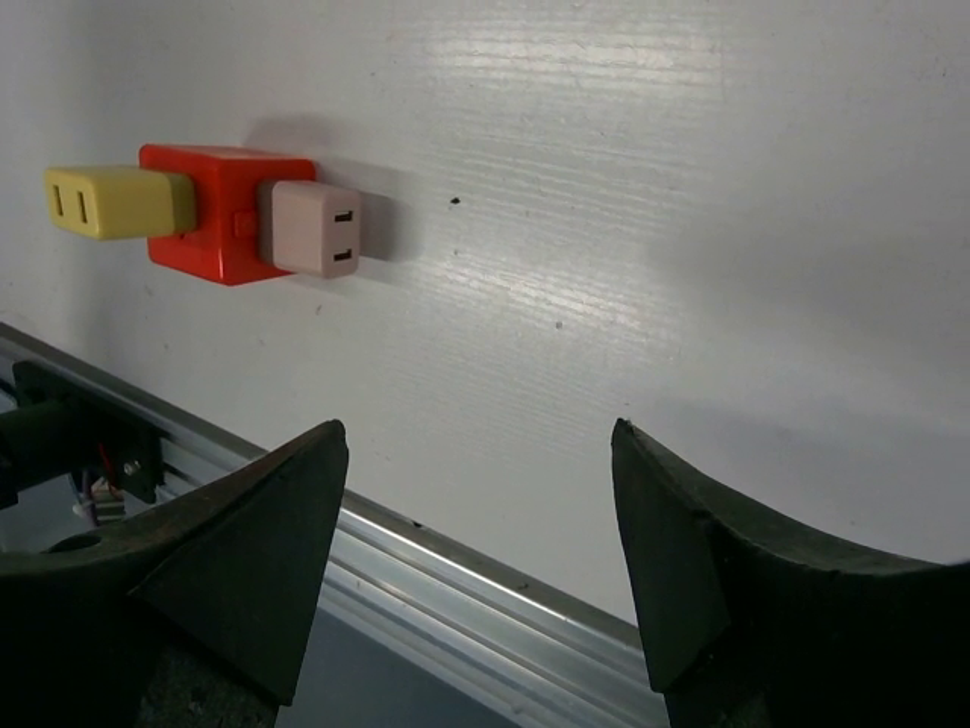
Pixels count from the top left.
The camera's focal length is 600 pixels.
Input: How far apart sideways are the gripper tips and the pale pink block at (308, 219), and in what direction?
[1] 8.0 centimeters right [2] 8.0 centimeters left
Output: [2] 8.0 centimeters left
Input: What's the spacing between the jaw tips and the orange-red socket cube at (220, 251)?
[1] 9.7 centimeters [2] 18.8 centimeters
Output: [2] 18.8 centimeters
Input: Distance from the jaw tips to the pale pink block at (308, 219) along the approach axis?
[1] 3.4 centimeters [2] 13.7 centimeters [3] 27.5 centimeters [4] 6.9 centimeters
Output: [2] 13.7 centimeters
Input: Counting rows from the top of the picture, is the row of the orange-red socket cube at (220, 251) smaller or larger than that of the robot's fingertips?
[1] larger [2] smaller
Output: [2] smaller
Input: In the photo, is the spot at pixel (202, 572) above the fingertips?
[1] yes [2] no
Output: [2] no
